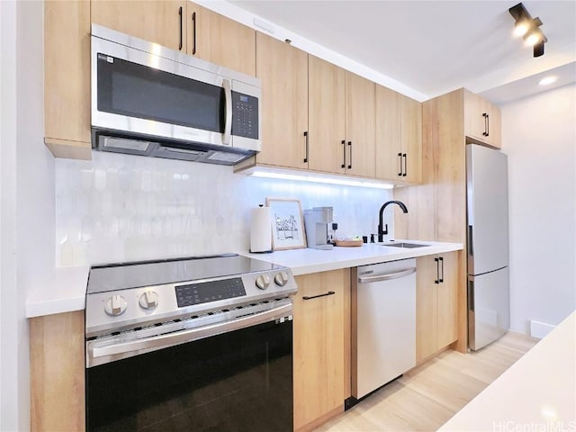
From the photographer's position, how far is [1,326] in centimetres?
67

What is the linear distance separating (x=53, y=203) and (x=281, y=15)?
177 cm

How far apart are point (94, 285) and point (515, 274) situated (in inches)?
136

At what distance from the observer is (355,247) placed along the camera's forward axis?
2.14m

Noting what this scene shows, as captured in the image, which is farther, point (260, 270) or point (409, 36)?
point (409, 36)

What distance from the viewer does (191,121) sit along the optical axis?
1327 millimetres

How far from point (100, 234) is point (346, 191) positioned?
1836mm

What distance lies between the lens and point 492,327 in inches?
99.8

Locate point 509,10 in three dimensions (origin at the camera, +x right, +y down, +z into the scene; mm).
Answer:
(1420, -1316, 1790)

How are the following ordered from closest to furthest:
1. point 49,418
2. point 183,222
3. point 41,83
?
point 49,418, point 41,83, point 183,222

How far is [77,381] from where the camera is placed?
896 millimetres

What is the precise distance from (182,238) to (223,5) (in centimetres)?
149

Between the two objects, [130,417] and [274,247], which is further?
[274,247]

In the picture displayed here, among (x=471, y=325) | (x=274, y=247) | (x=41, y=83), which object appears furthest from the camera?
(x=471, y=325)

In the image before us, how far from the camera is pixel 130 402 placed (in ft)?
3.02

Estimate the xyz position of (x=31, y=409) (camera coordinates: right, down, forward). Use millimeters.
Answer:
(-773, 581, 841)

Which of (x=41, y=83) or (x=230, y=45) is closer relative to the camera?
(x=41, y=83)

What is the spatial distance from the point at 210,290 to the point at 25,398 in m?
0.57

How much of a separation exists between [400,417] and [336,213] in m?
1.45

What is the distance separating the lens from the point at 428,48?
2232 millimetres

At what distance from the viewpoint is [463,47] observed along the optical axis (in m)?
2.21

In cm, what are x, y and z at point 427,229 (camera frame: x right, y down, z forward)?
(132, 13, 264)

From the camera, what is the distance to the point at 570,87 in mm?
2473
